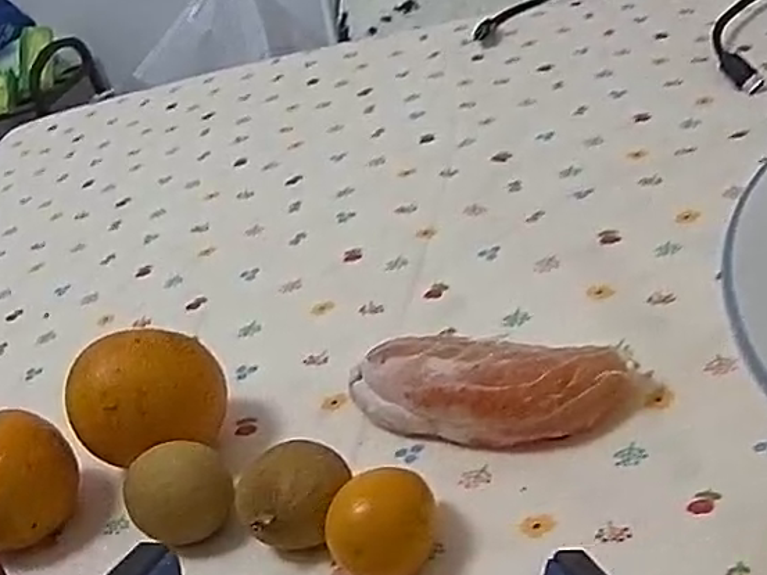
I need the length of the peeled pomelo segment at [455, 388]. Around 2.8 inches, longest side.
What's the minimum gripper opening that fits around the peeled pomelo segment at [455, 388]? Probably around 1.0 inches.
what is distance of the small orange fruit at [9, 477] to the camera The camera is 10.1 inches from the small orange fruit at [9, 477].
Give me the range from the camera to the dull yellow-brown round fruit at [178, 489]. Roughly 9.7 inches from the viewpoint.
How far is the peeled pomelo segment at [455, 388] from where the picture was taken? The camera is 9.7 inches from the peeled pomelo segment at [455, 388].
